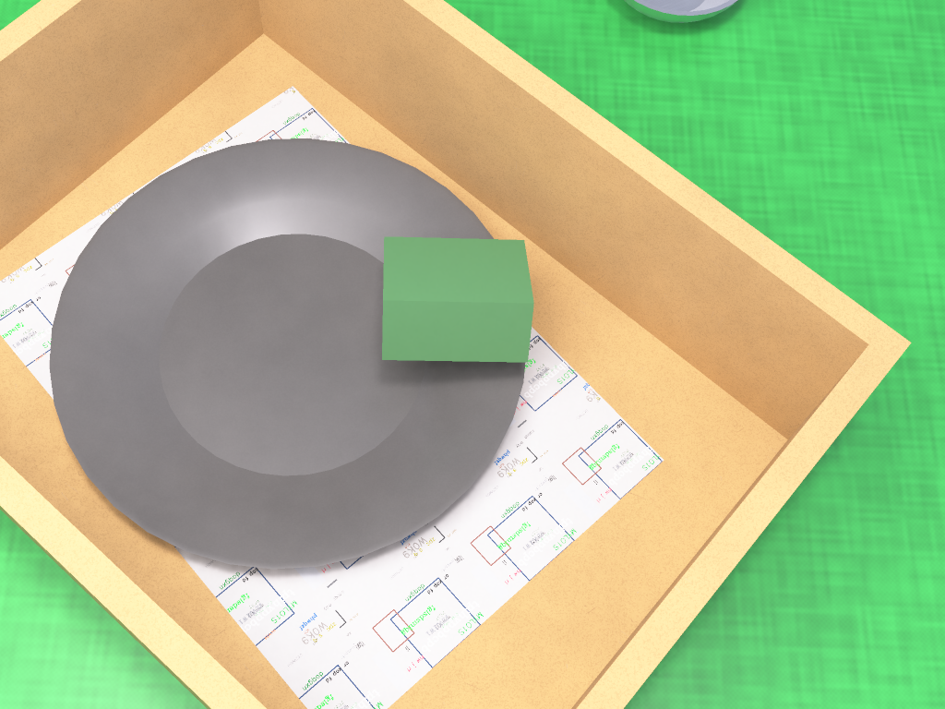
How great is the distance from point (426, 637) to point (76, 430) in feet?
0.636

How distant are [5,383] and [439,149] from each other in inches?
10.03

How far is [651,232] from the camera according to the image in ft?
1.884

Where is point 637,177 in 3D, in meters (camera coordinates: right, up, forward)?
(0.074, 0.079, 0.550)

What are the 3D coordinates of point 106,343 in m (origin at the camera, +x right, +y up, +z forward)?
(-0.183, 0.005, 0.611)

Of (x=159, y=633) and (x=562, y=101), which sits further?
(x=562, y=101)

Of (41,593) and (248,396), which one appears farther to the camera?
(248,396)

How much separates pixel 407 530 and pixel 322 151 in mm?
215

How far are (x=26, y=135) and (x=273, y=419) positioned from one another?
18.4 cm

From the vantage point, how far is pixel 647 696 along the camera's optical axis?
1.875 feet

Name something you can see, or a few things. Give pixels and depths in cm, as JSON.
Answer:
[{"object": "plate", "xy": [269, 359], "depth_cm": 62.2}]

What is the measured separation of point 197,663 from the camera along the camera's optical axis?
1.472ft

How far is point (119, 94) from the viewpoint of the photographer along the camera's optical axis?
0.638m

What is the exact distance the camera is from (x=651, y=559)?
0.595 metres

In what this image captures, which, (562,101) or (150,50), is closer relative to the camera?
(562,101)

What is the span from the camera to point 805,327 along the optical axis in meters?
0.543

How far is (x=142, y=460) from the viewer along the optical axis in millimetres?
587

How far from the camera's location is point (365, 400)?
61.6 cm
